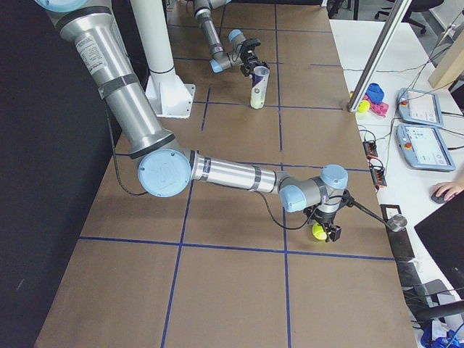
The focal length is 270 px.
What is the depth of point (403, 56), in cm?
193.9
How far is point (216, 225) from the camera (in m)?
1.068
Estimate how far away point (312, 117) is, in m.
1.418
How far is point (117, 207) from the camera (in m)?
1.116
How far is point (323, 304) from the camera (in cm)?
90.7
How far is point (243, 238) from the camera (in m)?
1.040
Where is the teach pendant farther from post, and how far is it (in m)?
(423, 148), 1.420 m
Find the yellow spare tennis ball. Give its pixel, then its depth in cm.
(365, 106), 154.8 cm
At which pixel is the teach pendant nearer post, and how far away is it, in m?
(423, 108), 1.846 m
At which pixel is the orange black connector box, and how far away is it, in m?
(370, 146), 1.379 m
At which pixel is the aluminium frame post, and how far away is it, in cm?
(395, 16), 102.9 cm
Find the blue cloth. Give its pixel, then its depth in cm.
(374, 91), 168.3 cm
